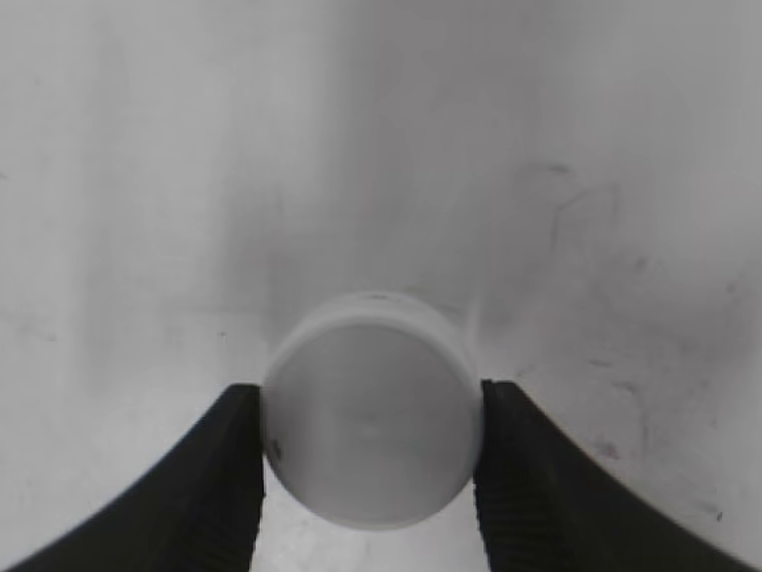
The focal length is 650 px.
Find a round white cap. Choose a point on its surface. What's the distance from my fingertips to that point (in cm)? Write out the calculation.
Where the fingertips would meet: at (372, 433), depth ≈ 12.1 cm
Round white cap: at (369, 427), depth ≈ 11.3 cm
Ahead = object depth - fingertip depth = 11.3 - 12.1 = -0.8 cm
Right of the fingertips ≈ 0.0 cm
Down from the fingertips ≈ -0.3 cm
Straight-line distance = √(ahead² + right² + down²) = √((-0.8)² + 0.0² + (-0.3)²) = 0.9 cm
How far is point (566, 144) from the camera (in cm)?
12.1
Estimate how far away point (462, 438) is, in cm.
11.2
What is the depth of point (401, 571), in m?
0.142
